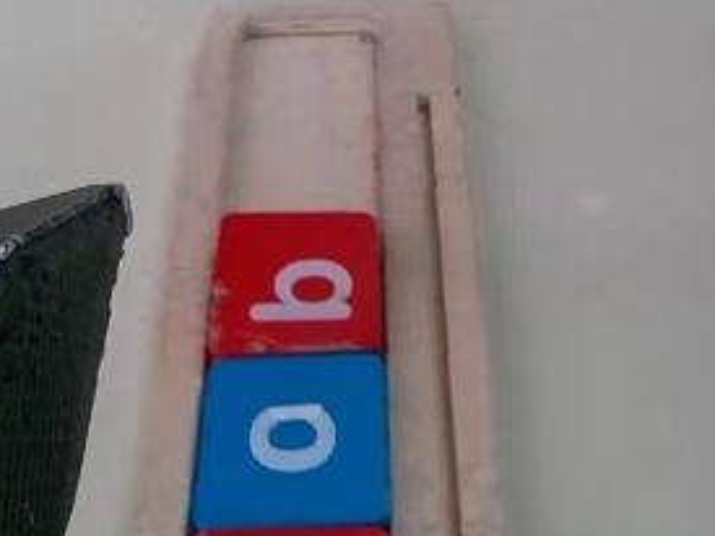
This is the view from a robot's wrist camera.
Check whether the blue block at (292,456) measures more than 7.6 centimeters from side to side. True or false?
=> false
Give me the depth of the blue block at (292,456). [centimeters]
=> 16.6 centimeters
